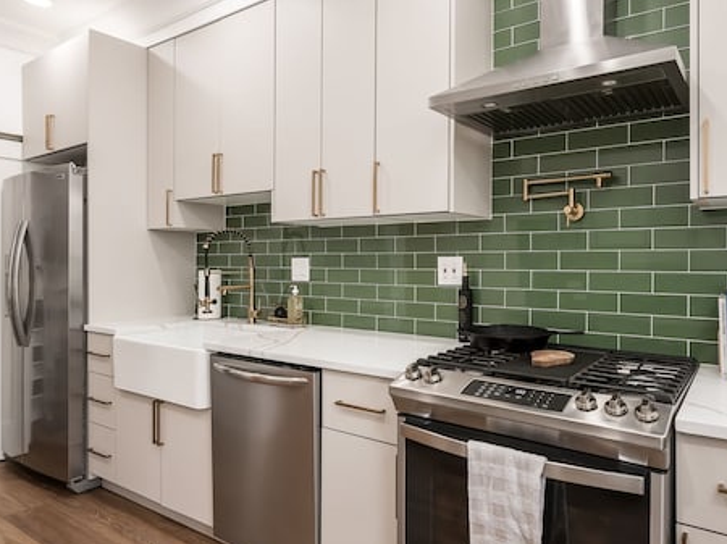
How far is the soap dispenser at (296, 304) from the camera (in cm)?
275.8
